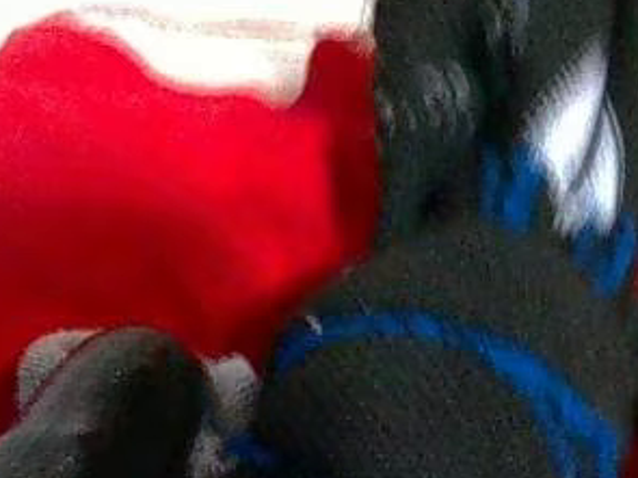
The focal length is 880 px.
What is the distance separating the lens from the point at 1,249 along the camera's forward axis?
0.121 meters

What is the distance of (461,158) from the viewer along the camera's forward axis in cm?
10.3

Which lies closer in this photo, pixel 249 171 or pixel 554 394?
pixel 554 394

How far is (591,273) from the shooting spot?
99 millimetres

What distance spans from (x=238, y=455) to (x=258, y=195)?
0.140ft

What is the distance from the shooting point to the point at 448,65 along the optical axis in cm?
10.5

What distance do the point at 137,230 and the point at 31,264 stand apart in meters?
0.014

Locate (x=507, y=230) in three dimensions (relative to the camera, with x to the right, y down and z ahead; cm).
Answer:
(2.1, -0.1, 9.6)

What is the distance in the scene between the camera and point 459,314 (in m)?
0.087

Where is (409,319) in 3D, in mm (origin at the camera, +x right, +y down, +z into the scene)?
(9, 8, 86)

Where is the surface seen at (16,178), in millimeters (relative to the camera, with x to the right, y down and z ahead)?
(-41, -8, 126)

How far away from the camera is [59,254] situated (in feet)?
0.394

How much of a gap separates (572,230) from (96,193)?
0.064 m

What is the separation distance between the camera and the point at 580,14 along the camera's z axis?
109mm

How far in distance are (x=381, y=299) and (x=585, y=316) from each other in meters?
0.023

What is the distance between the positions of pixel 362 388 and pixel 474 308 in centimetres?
1.5

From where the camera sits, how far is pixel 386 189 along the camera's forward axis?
0.103 metres

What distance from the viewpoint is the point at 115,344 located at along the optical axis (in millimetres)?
92

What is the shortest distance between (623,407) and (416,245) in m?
0.029

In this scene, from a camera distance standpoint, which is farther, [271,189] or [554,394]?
[271,189]
